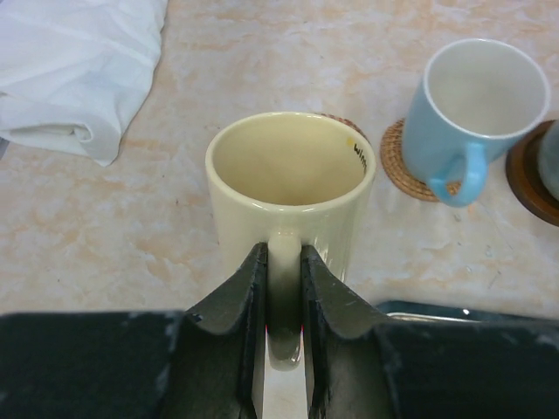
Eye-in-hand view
Q1. Looking at this photo, what's the depth of the point at (x=204, y=248), in centimetres? No need to be exact.
A1. 31 cm

Q2. From the point at (x=189, y=92), how far is the point at (x=180, y=152), in centimetres? No need to be exact.
A2. 8 cm

Q3. Need the farther of the point at (x=463, y=329) and the point at (x=224, y=23) from the camera.
A3. the point at (x=224, y=23)

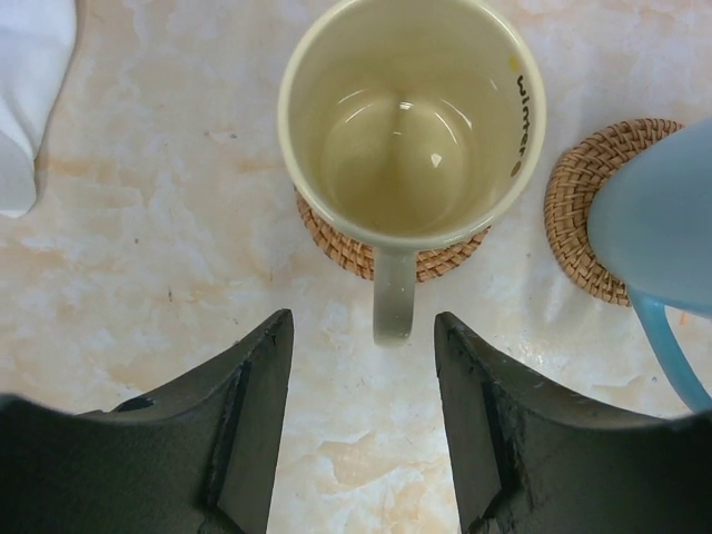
Q4. Looking at this photo, what's the depth of the point at (x=688, y=506), in centimetres? No need to be exact.
A4. 4 cm

Q5. From the point at (x=95, y=81), how far is the point at (x=336, y=475), in centimetres? No need to be exact.
A5. 25 cm

Q6. Need the farther of the point at (x=315, y=237) and the point at (x=688, y=368) from the camera.
A6. the point at (x=315, y=237)

